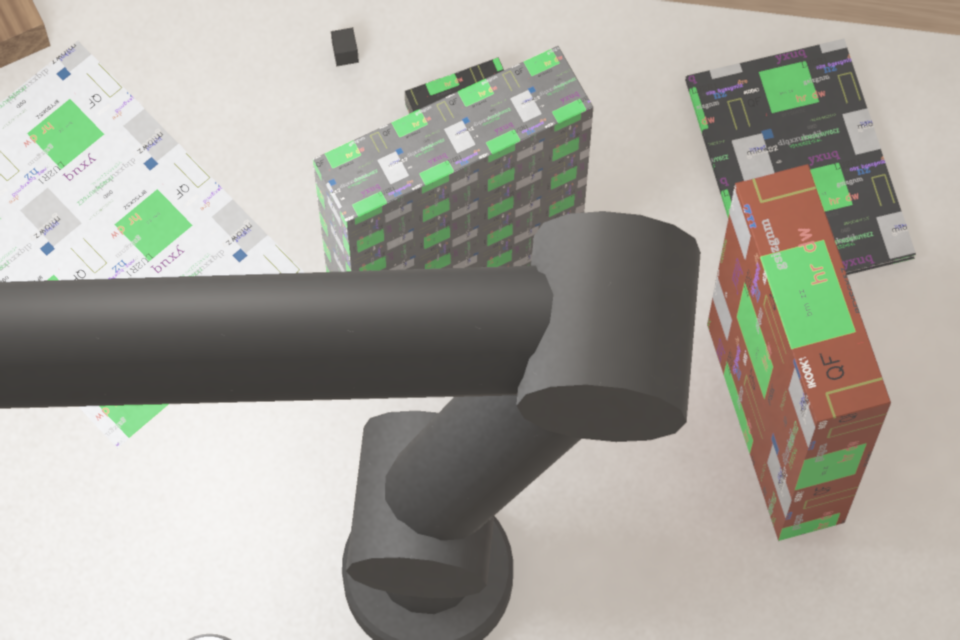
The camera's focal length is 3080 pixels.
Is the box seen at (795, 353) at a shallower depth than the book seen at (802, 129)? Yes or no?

yes

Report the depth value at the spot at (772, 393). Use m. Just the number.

2.29

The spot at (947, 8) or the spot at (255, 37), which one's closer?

spot at (255, 37)

